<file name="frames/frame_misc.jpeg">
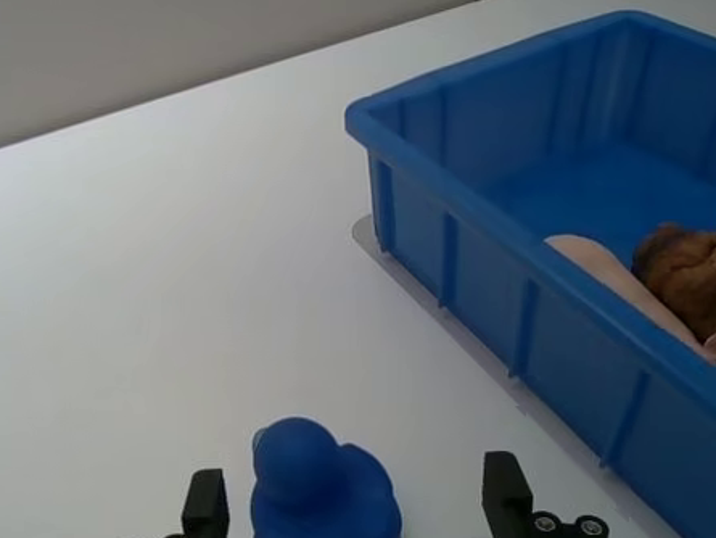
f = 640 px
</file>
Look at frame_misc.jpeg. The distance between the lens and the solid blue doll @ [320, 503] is 0.174 m.
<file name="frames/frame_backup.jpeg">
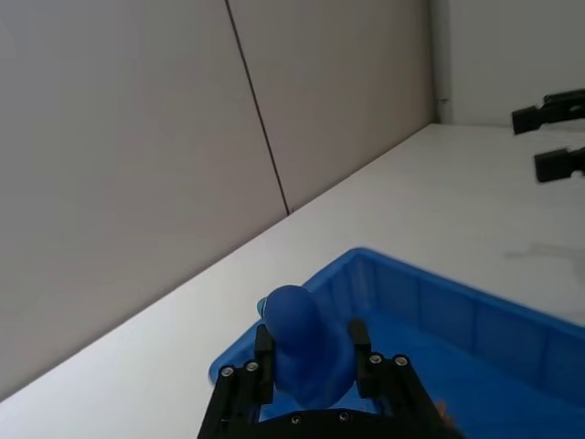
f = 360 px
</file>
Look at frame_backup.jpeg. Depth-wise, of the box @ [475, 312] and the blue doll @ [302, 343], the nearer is the blue doll.
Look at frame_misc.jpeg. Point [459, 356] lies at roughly 0.264 m from the camera.
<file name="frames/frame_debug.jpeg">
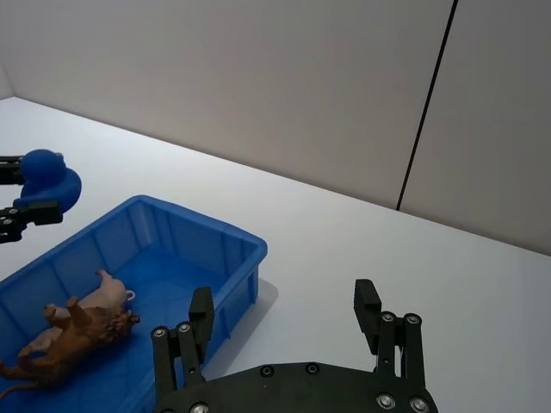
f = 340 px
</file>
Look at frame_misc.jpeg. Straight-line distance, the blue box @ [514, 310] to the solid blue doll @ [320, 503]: 0.098 m.
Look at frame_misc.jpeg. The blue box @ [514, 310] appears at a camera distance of 0.227 m.
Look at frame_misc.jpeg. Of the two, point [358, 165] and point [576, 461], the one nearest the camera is point [576, 461].
